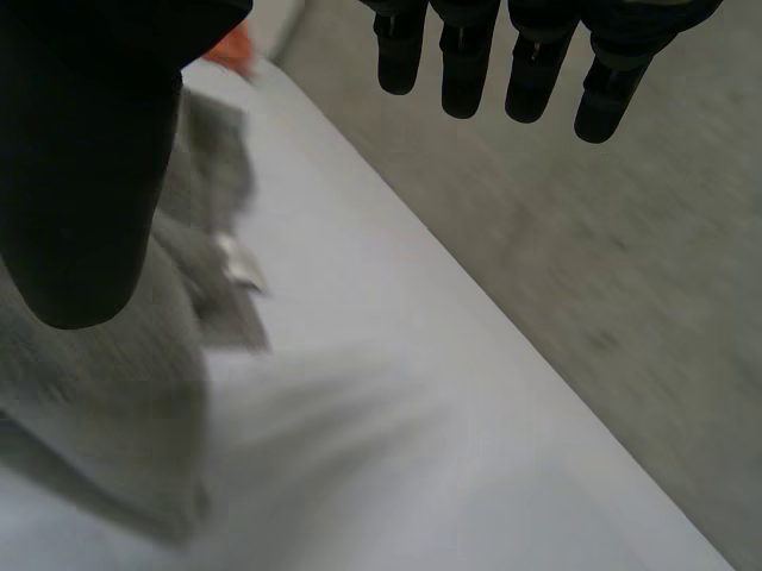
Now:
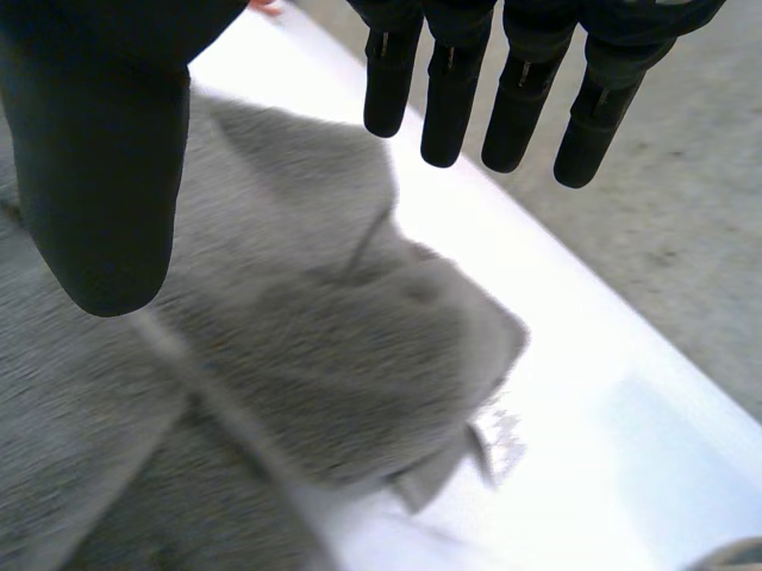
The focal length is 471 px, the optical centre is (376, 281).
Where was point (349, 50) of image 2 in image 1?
[326, 114]
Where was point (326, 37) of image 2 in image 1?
[305, 100]
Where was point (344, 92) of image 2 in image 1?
[309, 154]
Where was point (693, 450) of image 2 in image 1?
[604, 548]
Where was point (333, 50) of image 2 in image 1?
[309, 113]
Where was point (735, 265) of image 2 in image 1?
[668, 357]
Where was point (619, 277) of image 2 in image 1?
[561, 358]
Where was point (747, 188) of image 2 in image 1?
[679, 283]
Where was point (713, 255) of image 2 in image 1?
[649, 344]
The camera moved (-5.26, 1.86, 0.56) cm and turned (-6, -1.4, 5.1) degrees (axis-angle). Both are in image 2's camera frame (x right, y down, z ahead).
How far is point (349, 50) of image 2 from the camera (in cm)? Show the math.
In image 1: (326, 114)
Lens distortion: small
Corrected for the turn = (326, 114) rotated by (6, 1.4, -5.1) degrees = (318, 62)
Disparity in x = 318 - 349 = -31 px
Pixels from centre = 318 - 376 = -58 px
Depth = (focal length * move right - pixels from centre * move ahead) / disparity = (471 * (-5.26) - (-58) * 0.56) / (-31) = (-2477.46 - (-32.48)) / (-31) = -2444.98 / (-31) = 78.9 cm
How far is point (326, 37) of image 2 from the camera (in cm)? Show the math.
In image 1: (305, 100)
Lens distortion: small
Corrected for the turn = (305, 100) rotated by (6, 1.4, -5.1) degrees = (295, 49)
Disparity in x = 295 - 326 = -31 px
Pixels from centre = 295 - 376 = -81 px
Depth = (focal length * move right - pixels from centre * move ahead) / disparity = (471 * (-5.26) - (-81) * 0.56) / (-31) = (-2477.46 - (-45.36)) / (-31) = -2432.1 / (-31) = 78.5 cm
